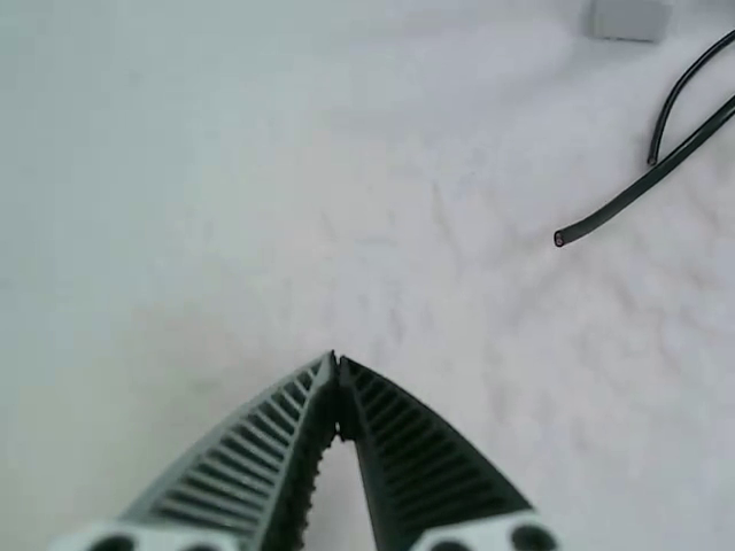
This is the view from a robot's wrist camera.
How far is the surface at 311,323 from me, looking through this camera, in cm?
20.5 centimeters.
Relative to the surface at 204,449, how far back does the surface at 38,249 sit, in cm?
by 19.4 centimeters
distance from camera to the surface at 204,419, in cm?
About 20.4 centimeters from the camera.
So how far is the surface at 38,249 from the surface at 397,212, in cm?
Roughly 20.8 centimeters in a straight line.
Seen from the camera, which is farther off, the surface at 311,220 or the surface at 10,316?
The surface at 10,316, by depth.
